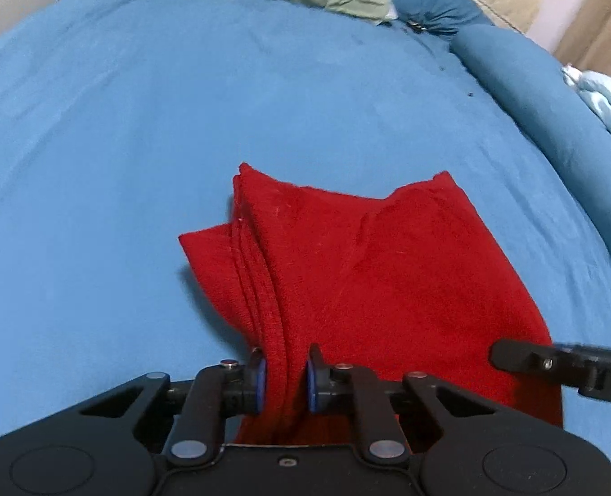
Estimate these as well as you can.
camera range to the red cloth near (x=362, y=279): 193 mm
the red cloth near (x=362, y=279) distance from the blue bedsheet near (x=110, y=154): 229 mm
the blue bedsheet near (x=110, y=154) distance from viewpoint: 242 mm
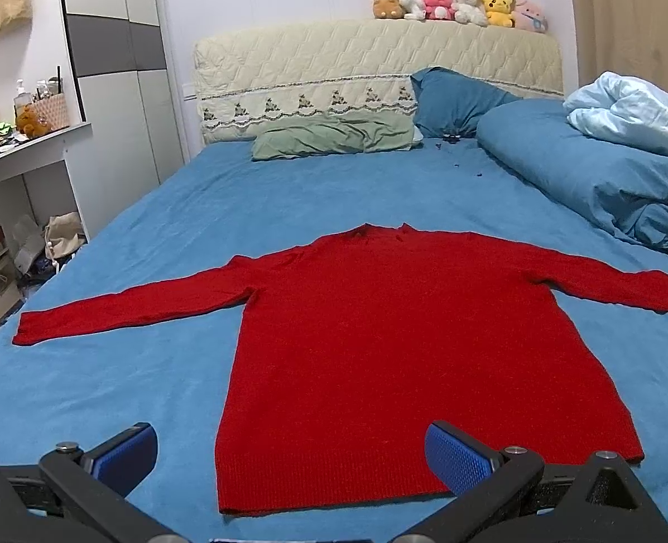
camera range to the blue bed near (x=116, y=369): 467 mm
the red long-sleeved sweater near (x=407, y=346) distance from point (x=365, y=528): 241 mm
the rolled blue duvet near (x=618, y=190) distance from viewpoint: 724 mm
